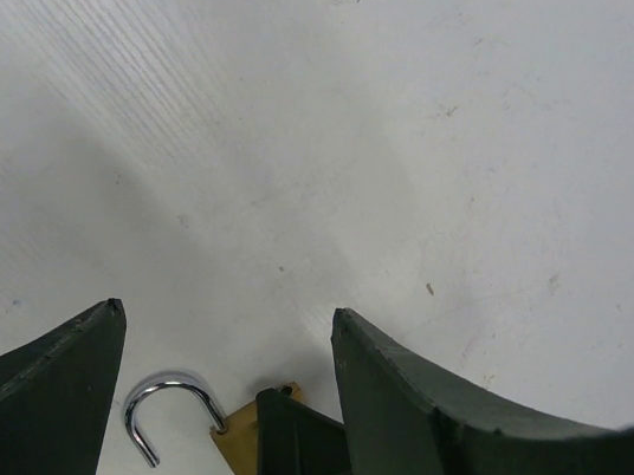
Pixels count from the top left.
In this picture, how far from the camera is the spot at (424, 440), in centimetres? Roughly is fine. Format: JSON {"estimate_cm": 7}
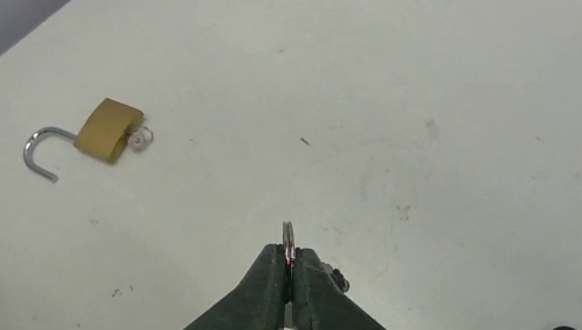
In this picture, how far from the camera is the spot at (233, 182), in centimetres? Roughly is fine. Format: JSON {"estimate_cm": 52}
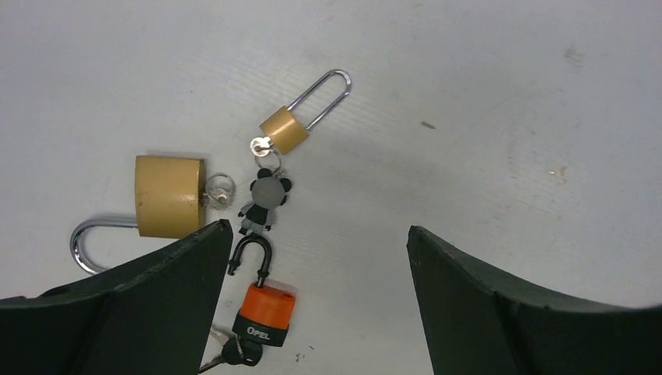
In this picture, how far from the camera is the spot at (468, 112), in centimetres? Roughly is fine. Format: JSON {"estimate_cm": 28}
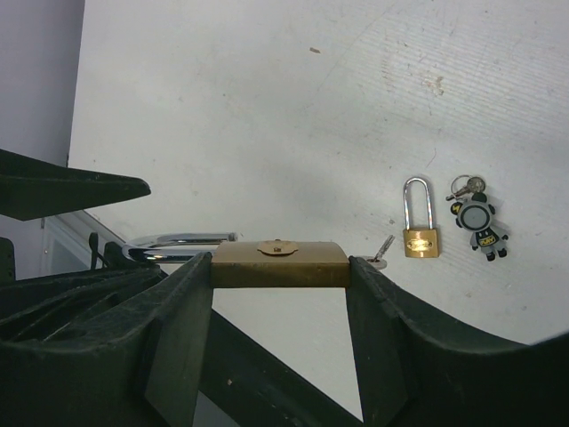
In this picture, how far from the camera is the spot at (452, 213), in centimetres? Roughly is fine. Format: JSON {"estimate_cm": 32}
